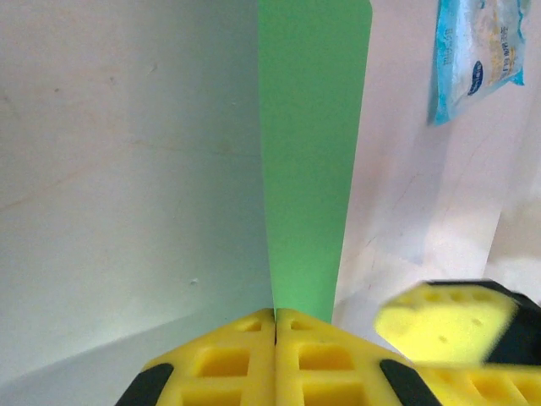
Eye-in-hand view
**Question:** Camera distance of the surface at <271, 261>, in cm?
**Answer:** 13.4 cm.

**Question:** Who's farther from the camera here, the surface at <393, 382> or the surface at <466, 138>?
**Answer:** The surface at <466, 138>.

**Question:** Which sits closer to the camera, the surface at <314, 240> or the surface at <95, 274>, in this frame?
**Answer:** The surface at <95, 274>.

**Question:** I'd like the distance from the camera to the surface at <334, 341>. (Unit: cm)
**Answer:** 7.1 cm.

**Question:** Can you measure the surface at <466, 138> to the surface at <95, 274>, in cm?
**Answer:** 30.8 cm.

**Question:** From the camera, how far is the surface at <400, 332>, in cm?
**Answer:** 16.3 cm.

